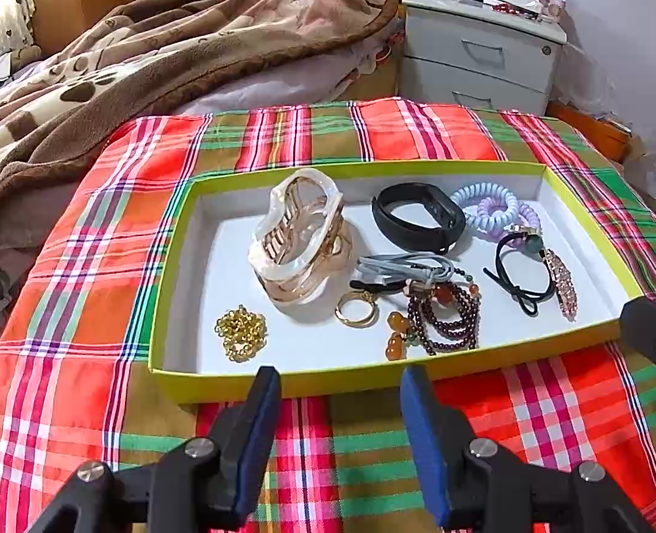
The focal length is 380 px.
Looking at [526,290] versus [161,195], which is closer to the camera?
[526,290]

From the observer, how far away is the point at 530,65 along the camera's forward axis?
70.8cm

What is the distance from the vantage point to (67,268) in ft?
0.78

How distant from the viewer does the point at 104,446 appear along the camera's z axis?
0.15 meters

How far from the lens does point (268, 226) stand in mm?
210

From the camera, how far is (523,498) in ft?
0.19

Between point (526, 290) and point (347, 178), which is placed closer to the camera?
point (526, 290)

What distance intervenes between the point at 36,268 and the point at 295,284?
0.23 metres

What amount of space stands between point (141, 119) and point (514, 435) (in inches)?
17.91

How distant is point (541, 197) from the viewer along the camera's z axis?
278mm

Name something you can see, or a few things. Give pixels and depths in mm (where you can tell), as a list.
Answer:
- checked cloth (89, 287): 226 mm
- pink sparkling clip (564, 281): 215 mm
- black hair tie (522, 272)
- yellow-edged tray (174, 287): 200 mm
- black band (418, 217)
- gold ring (357, 310)

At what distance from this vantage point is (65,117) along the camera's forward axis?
1.524ft

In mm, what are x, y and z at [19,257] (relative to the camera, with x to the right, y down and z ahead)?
(-384, -15, 351)

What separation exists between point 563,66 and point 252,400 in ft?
4.03

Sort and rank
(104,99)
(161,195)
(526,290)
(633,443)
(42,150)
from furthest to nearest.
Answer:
(104,99) → (42,150) → (161,195) → (526,290) → (633,443)

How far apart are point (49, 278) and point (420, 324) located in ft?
0.88

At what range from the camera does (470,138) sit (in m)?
0.34

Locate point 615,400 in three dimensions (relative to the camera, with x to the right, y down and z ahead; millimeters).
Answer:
(171, 79, 165)
